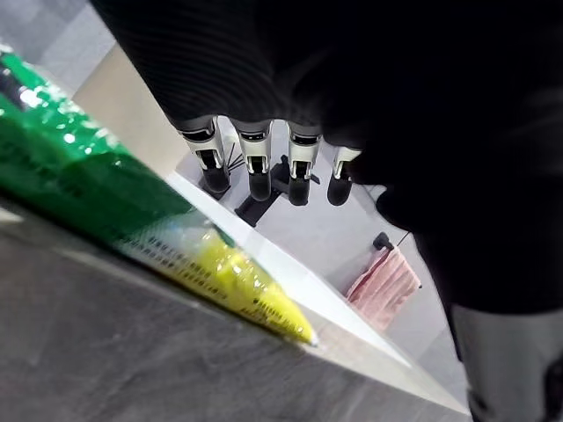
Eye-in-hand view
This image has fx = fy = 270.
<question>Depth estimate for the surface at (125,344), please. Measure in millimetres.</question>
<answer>74 millimetres</answer>
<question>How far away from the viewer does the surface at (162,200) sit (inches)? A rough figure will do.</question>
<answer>3 inches</answer>
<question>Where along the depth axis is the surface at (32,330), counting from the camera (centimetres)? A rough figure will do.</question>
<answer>6 centimetres</answer>
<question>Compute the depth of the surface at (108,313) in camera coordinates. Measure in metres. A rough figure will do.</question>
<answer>0.07 metres</answer>
